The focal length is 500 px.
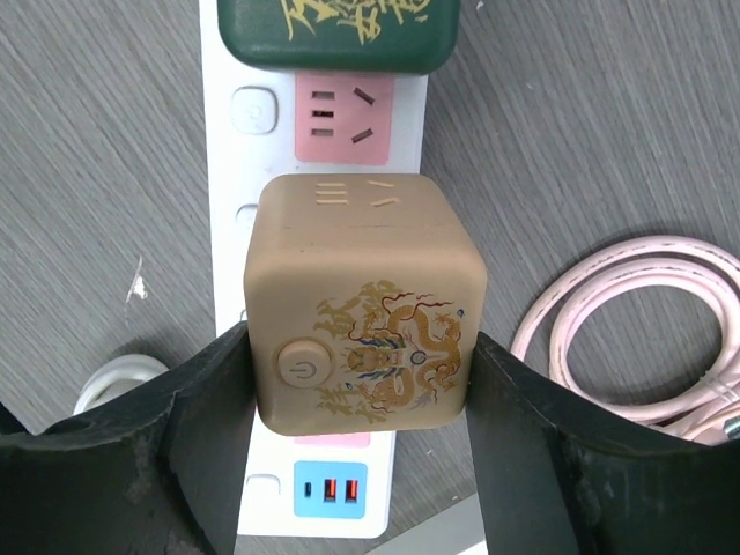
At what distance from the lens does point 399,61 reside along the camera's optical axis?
11.8 cm

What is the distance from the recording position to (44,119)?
205 millimetres

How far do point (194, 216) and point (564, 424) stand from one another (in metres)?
0.185

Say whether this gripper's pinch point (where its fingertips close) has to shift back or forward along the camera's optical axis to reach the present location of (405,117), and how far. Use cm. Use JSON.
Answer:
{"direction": "forward", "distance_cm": 2.7}

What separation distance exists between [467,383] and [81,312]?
194mm

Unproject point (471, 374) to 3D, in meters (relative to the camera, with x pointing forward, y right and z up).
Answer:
(0.130, 0.026, -0.025)

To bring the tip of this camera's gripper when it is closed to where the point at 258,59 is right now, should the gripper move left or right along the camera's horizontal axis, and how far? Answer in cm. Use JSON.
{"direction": "left", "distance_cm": 2.5}

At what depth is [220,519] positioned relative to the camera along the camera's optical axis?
0.351 ft

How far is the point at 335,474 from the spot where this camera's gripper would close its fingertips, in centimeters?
11.0

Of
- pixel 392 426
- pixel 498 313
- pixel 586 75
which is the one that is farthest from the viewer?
pixel 498 313

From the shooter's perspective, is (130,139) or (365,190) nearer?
(365,190)

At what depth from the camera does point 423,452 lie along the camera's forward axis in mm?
263

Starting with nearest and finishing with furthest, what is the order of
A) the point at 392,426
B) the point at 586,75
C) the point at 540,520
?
the point at 540,520, the point at 392,426, the point at 586,75

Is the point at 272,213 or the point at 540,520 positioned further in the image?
the point at 272,213

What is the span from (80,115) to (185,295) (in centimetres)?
8.6

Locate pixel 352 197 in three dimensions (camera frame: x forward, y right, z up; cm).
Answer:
(14.1, -0.5, 2.2)

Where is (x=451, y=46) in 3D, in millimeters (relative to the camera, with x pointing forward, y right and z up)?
(118, 19, 55)

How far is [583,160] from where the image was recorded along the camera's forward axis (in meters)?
0.211

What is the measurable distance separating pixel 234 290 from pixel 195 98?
0.079 m

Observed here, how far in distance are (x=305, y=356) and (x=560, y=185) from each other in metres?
0.150

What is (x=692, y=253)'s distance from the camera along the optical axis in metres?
0.215

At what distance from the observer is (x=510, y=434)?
9.8cm

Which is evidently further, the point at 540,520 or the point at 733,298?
the point at 733,298

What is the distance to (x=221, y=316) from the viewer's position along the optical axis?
20.3 centimetres

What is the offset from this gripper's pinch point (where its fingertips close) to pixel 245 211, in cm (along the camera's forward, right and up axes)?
(3.7, -4.4, 4.2)

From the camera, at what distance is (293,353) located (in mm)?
116

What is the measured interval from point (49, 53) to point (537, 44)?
0.192 m
